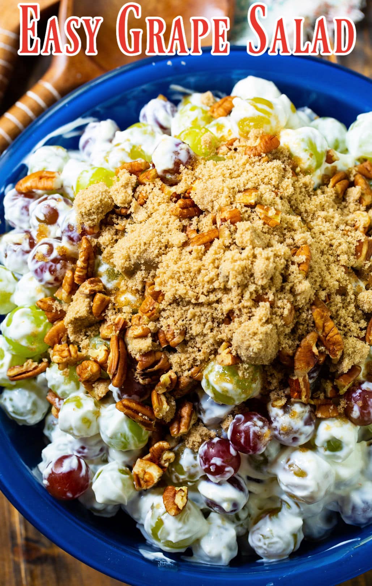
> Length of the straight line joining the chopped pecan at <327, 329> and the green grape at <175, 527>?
around 9.6 cm
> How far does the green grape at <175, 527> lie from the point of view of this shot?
around 30.0 cm
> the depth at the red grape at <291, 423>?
around 29.5 cm
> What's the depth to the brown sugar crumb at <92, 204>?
around 31.1 cm
